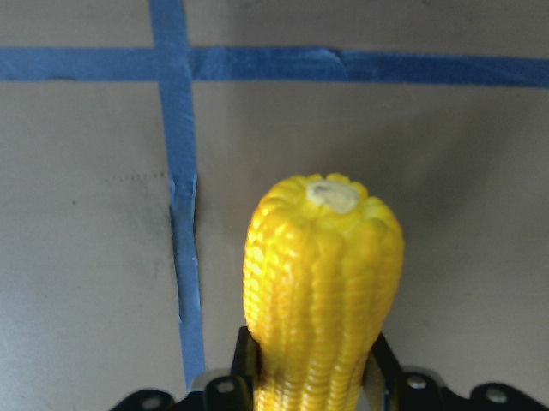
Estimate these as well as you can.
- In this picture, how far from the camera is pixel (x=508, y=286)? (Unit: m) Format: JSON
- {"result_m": 0.192}
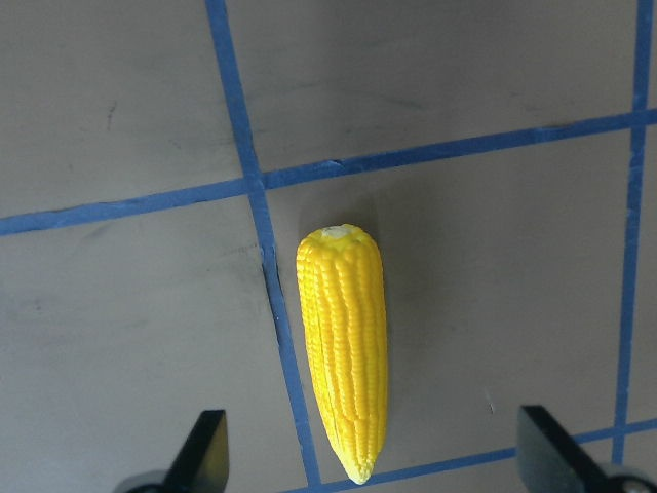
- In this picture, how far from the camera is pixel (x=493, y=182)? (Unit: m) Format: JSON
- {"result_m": 0.295}
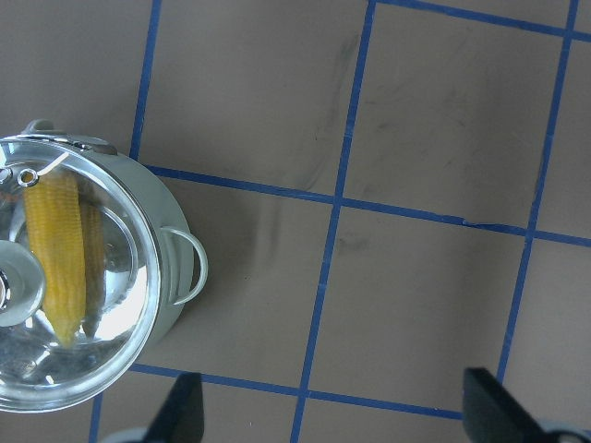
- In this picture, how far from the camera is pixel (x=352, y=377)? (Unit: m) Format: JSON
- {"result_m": 0.524}
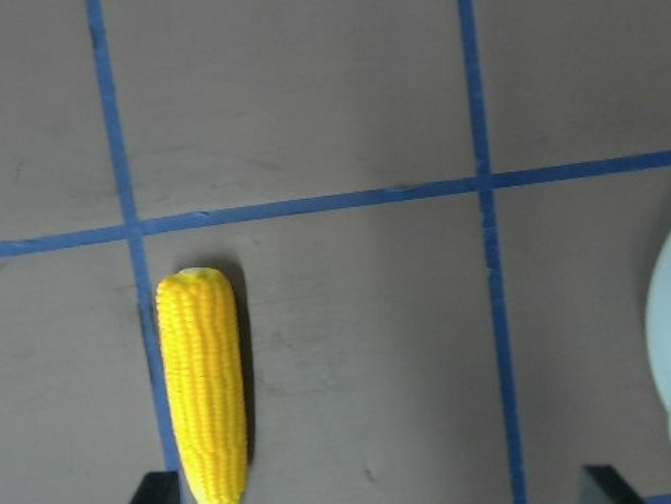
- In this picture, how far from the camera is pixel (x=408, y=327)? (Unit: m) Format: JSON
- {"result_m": 0.449}
